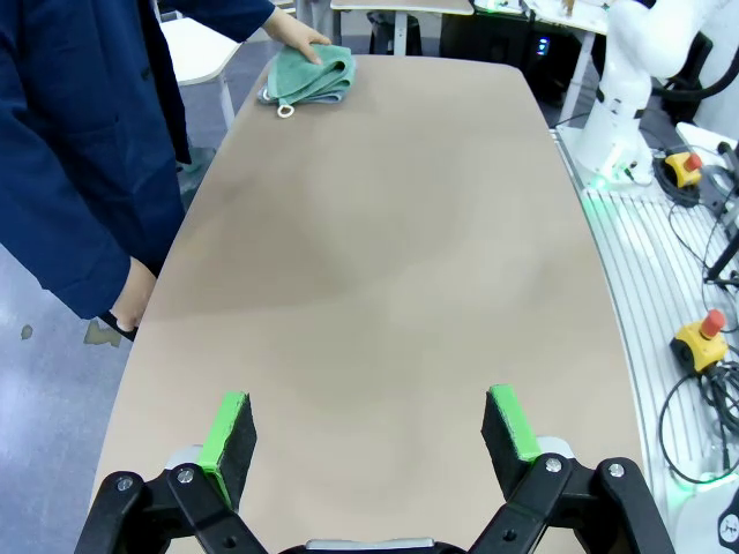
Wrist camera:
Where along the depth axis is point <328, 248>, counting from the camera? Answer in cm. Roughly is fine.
approximately 54 cm

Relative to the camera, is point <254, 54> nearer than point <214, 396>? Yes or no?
no

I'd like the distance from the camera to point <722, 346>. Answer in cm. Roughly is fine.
approximately 51 cm

